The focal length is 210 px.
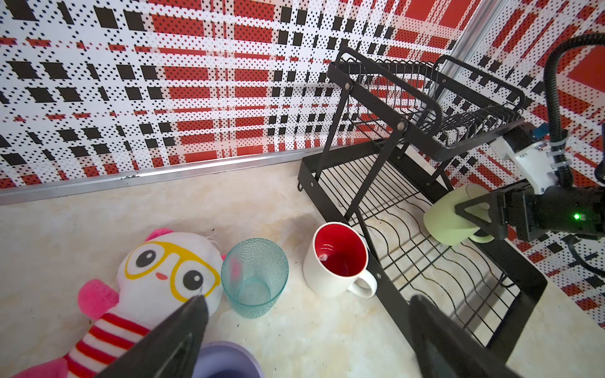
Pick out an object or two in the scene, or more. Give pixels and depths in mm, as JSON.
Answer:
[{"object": "teal cup", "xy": [255, 278], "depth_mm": 330}, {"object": "white plush", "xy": [169, 271], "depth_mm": 240}, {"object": "lavender cup", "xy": [226, 360], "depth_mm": 198}, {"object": "pale-green mug", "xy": [445, 222], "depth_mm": 402}, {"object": "white mug", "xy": [337, 258], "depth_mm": 373}]

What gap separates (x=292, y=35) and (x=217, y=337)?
0.480 metres

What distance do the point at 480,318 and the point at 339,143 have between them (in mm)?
504

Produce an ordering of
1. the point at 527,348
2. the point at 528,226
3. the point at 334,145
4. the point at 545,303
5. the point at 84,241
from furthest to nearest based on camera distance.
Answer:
the point at 334,145 → the point at 545,303 → the point at 527,348 → the point at 84,241 → the point at 528,226

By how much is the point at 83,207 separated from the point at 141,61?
0.243m

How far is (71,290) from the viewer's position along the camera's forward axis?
0.908 feet

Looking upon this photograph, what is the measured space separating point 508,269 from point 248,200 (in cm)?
54.1

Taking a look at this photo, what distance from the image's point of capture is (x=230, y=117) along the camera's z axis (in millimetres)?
468

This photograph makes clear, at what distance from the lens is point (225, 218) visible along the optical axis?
0.394m

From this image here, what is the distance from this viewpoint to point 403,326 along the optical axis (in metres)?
0.313

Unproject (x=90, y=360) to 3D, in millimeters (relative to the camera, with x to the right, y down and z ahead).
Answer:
(-196, 148, 193)

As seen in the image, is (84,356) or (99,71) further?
(99,71)

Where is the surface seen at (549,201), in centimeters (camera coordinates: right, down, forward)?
(32.3, 1.8, 28.1)

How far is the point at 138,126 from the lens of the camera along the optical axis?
397 mm

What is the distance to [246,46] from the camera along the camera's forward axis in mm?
383

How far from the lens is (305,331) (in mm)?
304

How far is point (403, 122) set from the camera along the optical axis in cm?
24.0

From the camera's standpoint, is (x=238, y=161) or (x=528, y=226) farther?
(x=238, y=161)
